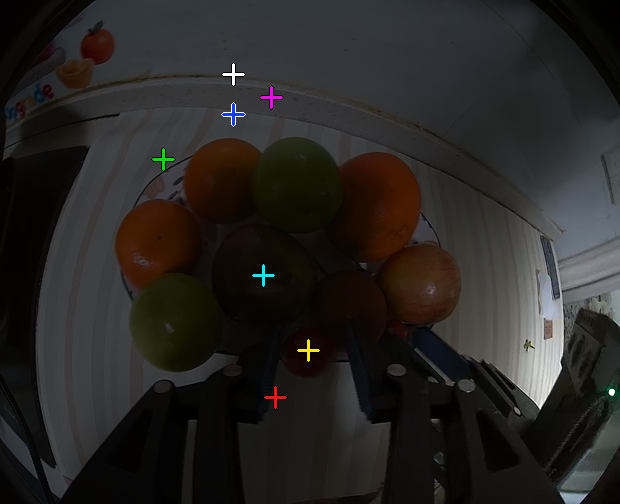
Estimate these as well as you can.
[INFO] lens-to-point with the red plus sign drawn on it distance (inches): 6.4
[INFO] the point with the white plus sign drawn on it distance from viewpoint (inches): 7.2
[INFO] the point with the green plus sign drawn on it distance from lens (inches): 7.4
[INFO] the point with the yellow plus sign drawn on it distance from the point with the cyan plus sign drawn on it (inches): 1.9
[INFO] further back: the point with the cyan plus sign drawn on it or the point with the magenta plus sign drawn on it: point with the magenta plus sign drawn on it
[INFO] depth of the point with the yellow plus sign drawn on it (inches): 4.9
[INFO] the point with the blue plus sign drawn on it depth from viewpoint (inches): 8.7
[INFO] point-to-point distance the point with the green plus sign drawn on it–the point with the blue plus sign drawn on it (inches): 3.7
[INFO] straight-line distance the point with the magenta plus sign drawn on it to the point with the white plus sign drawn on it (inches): 2.1
